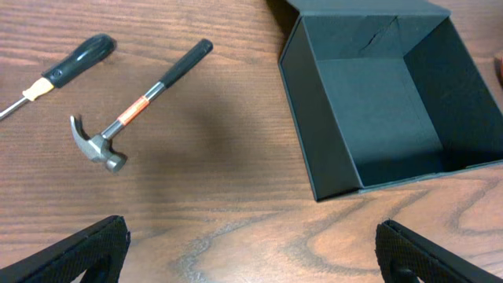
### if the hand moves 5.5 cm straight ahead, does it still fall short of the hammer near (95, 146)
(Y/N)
Y

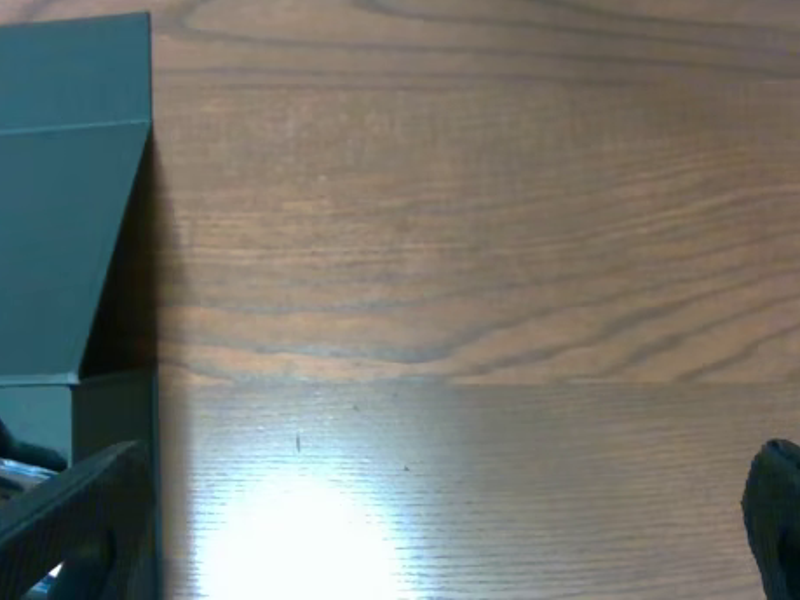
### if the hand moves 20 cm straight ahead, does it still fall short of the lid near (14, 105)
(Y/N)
Y

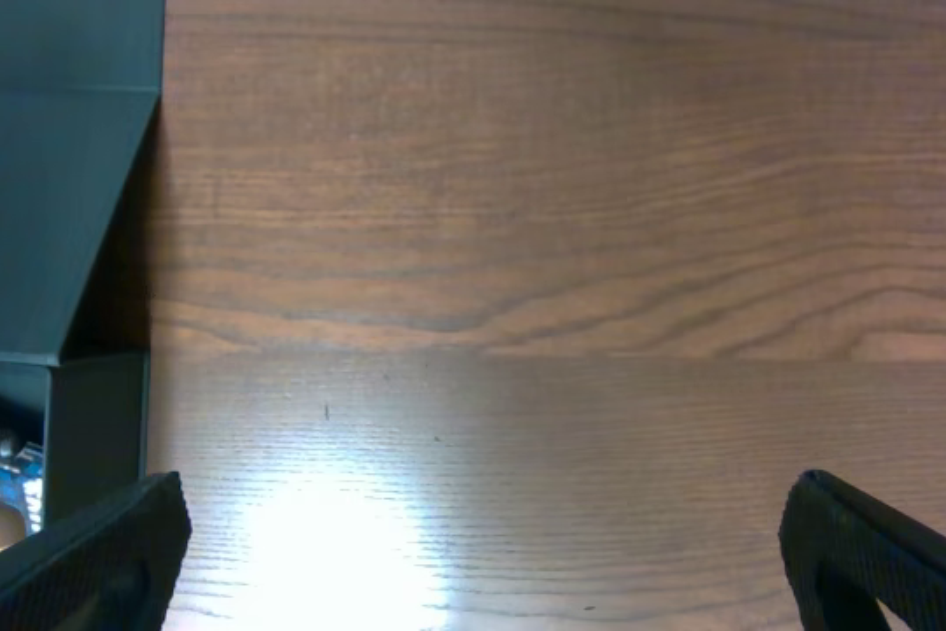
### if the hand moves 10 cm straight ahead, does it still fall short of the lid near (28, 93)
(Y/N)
Y

